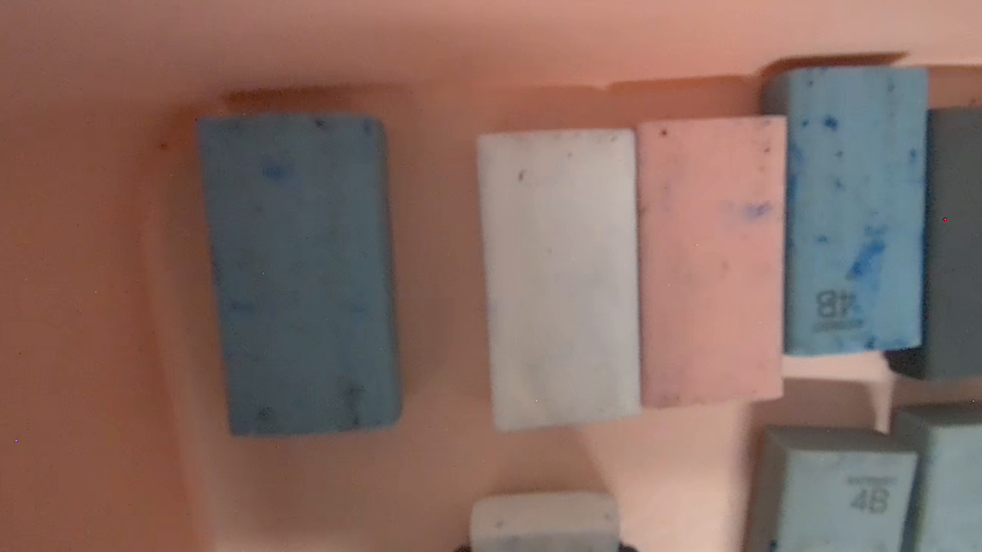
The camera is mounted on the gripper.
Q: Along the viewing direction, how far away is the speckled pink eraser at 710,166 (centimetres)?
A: ~8.2cm.
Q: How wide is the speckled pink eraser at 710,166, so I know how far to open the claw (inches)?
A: ~1.0in.
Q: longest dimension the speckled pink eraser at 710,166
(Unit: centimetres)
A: ~4.4cm.
